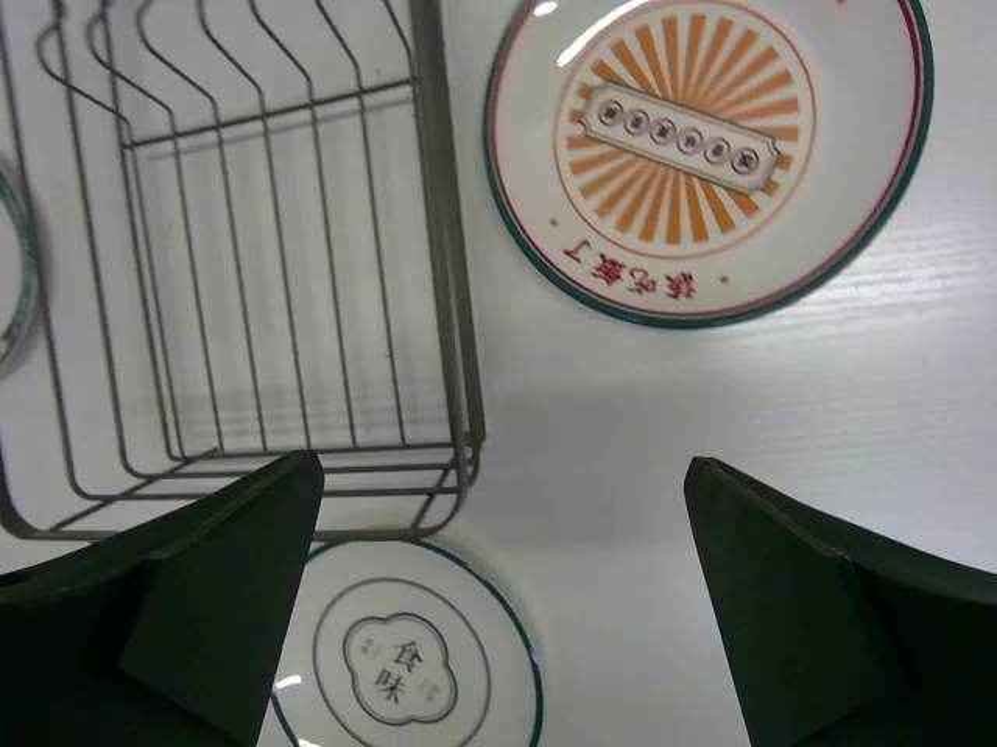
If the dish rack at pixel (234, 167) were nudged toward the picture's centre line, which way would it travel, right or left?
Answer: right
If you ran np.flipud on the photo, which side would the pale plate at pixel (19, 257) appear on, left or right?
Answer: left
